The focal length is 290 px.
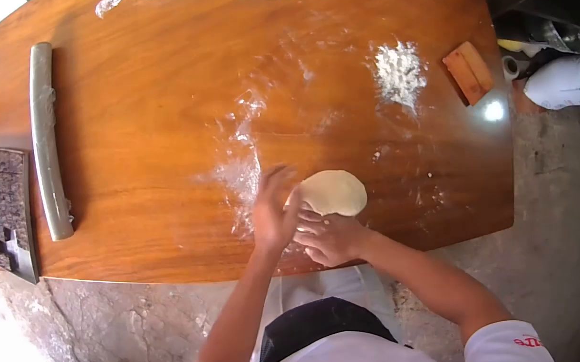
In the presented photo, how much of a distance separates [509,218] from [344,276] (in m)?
0.49

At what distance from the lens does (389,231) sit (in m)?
0.62

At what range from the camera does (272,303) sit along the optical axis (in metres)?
0.73

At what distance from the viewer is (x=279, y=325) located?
522 mm

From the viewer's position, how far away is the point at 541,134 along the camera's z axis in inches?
52.55

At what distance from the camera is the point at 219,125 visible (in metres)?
0.59

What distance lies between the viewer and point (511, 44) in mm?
1066

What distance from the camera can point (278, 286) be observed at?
0.83 metres

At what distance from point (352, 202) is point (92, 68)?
0.68m

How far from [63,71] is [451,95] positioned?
98.8 cm

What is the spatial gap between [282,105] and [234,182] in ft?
0.63

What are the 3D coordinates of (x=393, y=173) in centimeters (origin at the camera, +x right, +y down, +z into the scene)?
(22.4, -1.5, 61.0)

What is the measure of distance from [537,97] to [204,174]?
5.803 feet

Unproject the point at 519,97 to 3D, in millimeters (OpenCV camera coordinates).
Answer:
(1409, -500, 1333)

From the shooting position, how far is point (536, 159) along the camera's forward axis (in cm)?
137.2

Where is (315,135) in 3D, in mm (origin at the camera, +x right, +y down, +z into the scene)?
(52, -94, 598)

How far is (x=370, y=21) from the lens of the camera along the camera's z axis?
0.56 m

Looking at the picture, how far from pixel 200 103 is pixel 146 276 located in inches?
17.01

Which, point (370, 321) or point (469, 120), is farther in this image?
point (469, 120)
